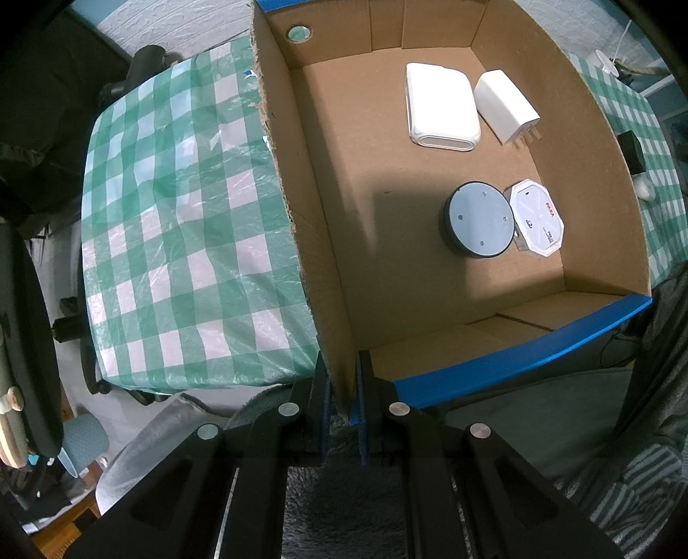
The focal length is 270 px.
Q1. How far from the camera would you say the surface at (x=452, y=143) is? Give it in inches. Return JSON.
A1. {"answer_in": 7.3}

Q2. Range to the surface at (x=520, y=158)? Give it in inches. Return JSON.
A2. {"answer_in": 7.5}

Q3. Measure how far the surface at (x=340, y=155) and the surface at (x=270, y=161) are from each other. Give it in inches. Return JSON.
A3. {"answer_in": 2.6}

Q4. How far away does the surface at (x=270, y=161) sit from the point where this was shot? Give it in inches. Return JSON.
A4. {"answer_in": 8.6}

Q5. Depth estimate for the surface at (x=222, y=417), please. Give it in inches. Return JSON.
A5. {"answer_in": 23.2}

